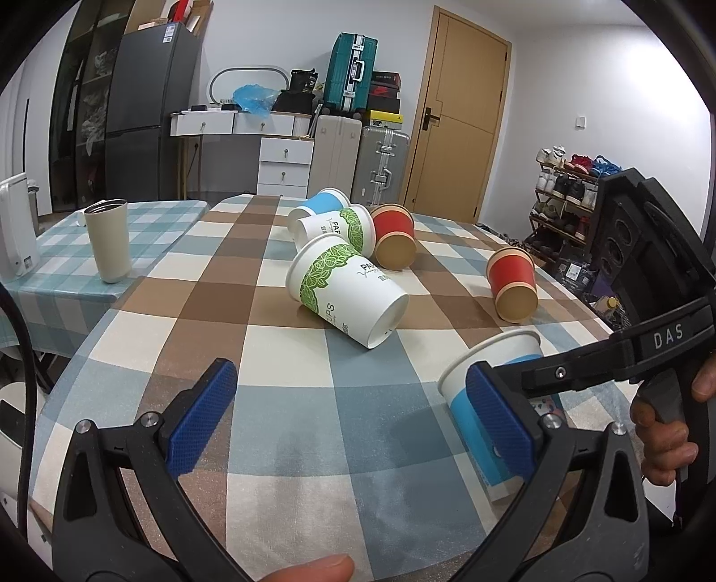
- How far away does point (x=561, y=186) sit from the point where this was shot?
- From the viewpoint of this photo, point (x=561, y=186) is 138 centimetres away.
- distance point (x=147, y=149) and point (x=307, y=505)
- Point (x=147, y=149) and point (x=307, y=505) are 205 centimetres apart.
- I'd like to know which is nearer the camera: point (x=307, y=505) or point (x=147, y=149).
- Of point (x=307, y=505) and point (x=147, y=149), the shallower in depth is point (x=307, y=505).
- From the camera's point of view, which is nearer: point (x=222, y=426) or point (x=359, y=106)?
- When point (x=222, y=426) and point (x=359, y=106) are compared by distance to the camera, the closer is point (x=222, y=426).
